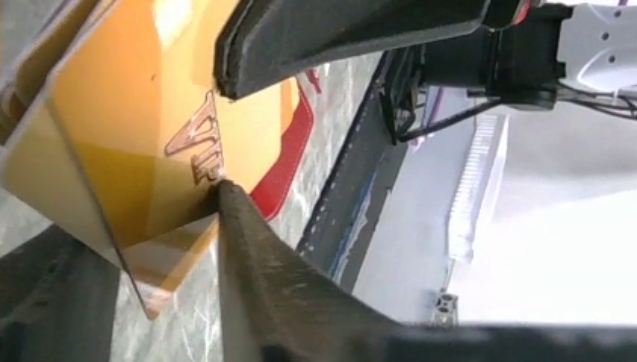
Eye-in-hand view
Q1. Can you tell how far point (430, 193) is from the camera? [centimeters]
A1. Approximately 83.1 centimeters.

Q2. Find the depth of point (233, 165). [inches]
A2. It's roughly 5.4 inches from the lens.

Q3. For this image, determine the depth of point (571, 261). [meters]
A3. 1.607 meters.

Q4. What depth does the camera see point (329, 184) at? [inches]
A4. Approximately 19.3 inches.

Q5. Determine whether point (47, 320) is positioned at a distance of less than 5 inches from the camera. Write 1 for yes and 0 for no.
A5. 1

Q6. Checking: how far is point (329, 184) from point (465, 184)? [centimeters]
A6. 57.0 centimeters

